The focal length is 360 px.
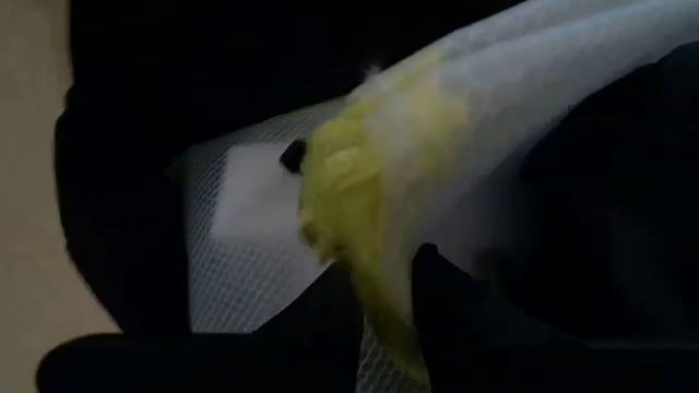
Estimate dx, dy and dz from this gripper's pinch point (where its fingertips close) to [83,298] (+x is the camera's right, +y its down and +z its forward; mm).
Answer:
(-172, 41, 101)

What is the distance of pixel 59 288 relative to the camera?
0.209 meters

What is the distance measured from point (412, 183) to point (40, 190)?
0.735ft

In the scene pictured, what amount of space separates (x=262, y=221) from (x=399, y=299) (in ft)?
0.230

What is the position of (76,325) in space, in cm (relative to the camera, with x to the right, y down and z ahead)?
(-16.6, 7.7, 21.2)

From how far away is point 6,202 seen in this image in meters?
0.201

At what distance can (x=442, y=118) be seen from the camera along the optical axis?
0.303ft

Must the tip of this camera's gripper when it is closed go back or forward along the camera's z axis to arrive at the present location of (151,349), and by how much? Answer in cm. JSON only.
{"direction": "back", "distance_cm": 7.4}

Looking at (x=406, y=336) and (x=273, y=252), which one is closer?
(x=406, y=336)

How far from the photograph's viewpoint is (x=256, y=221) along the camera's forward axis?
14.0 cm

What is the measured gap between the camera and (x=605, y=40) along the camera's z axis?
0.316 ft

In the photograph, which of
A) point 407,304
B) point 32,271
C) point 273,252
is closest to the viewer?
point 407,304

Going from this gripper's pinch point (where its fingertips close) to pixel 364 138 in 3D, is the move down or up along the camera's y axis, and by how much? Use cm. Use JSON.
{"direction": "up", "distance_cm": 3.5}

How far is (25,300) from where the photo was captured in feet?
0.681

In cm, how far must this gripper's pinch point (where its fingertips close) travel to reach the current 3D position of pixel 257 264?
5.3

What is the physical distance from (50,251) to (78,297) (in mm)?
31

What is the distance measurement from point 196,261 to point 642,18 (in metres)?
0.171

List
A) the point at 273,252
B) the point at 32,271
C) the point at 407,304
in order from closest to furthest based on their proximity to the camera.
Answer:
the point at 407,304 < the point at 273,252 < the point at 32,271

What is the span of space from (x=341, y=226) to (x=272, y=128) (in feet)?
0.285

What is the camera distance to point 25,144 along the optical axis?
199mm

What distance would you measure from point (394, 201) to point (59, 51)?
21.9 centimetres

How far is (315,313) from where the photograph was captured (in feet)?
0.212

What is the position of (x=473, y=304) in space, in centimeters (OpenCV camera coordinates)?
(2.3, 2.0, 6.8)

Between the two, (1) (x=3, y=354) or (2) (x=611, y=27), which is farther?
(1) (x=3, y=354)

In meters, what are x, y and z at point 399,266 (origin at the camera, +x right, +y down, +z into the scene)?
(0.012, 0.017, 0.091)

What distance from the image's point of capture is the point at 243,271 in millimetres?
135

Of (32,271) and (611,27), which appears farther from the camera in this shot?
(32,271)
